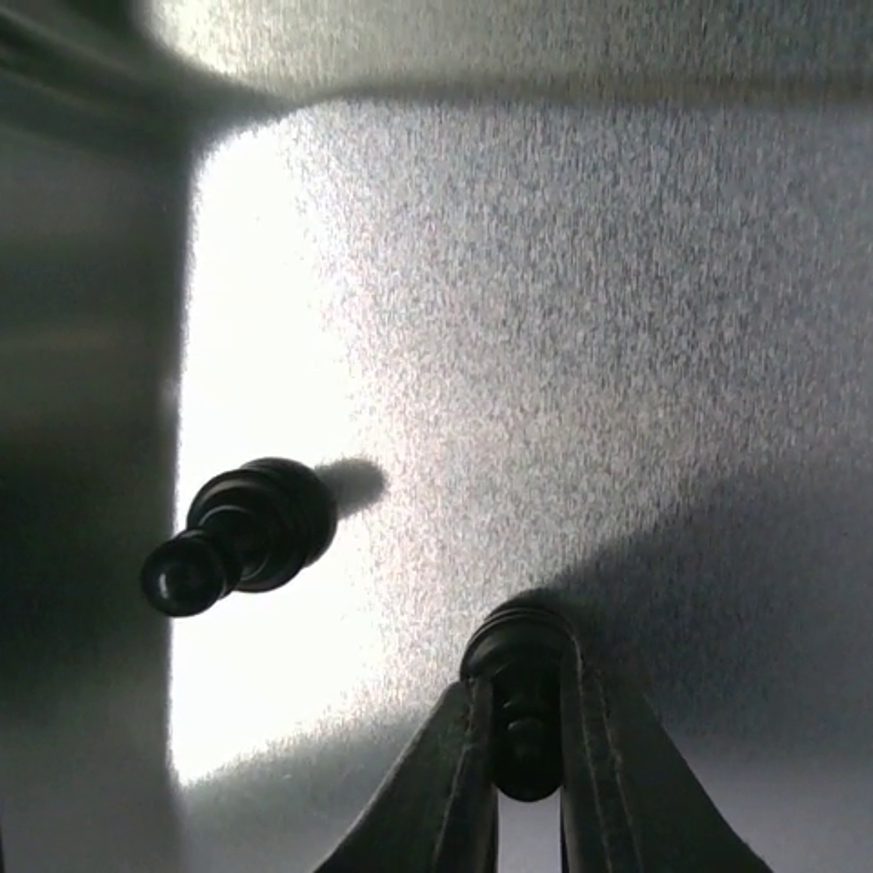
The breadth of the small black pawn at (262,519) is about 0.014 m.
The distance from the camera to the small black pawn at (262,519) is 0.092 m.
